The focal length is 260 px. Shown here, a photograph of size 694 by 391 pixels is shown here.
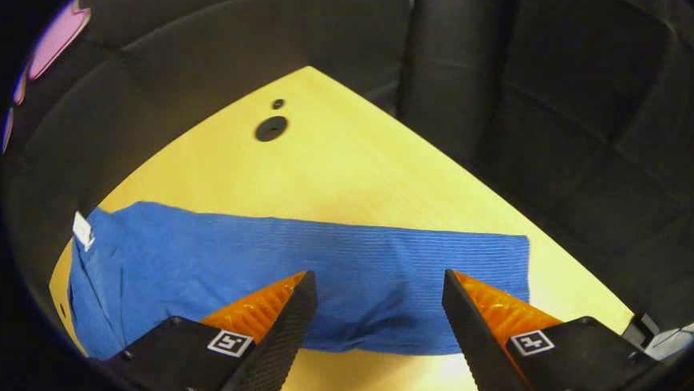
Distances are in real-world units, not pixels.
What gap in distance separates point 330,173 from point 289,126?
10.6cm

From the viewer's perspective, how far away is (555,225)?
21.82 inches

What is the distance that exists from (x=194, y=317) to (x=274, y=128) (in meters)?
0.263

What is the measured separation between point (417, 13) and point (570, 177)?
0.598 metres

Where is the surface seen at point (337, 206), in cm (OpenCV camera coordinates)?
(-0.9, 1.1, 23.2)

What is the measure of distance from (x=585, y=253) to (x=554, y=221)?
16.6 cm

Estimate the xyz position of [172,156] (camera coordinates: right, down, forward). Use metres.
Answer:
(-0.260, -0.059, 0.310)

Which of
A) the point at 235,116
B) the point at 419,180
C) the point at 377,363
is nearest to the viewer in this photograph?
the point at 377,363

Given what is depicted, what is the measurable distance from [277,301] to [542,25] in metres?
0.614

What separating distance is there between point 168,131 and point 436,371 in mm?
551

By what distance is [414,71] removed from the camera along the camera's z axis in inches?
23.93

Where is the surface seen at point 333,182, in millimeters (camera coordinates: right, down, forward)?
(-14, -14, 246)

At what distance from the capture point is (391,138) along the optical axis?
0.274 m

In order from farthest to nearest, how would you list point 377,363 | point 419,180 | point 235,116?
1. point 235,116
2. point 419,180
3. point 377,363

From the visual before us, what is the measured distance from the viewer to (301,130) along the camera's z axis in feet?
0.976

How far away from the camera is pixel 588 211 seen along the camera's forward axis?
17.17 inches

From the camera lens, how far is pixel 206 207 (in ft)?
0.816

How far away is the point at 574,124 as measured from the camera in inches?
14.29

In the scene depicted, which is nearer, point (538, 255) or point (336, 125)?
point (538, 255)

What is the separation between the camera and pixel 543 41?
0.983 feet

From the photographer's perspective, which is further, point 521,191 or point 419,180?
point 521,191

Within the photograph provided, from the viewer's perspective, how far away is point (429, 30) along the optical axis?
0.481 meters

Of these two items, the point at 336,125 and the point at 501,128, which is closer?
the point at 336,125
